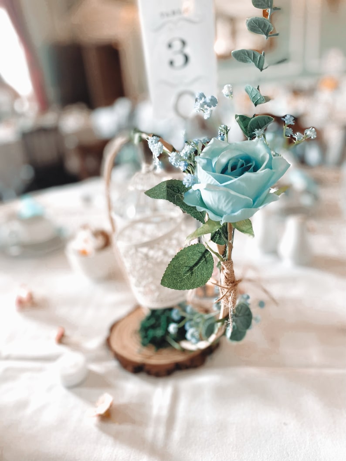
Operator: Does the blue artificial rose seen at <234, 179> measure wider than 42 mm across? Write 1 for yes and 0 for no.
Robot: 1
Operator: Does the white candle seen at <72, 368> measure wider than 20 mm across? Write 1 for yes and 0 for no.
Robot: 1
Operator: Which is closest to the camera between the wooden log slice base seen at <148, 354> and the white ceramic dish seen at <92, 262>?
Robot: the wooden log slice base
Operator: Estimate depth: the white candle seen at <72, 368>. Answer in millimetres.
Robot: 491 mm
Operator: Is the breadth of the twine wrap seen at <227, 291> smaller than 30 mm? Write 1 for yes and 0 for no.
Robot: 1
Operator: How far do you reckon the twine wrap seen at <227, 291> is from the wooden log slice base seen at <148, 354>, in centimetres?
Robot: 15 cm
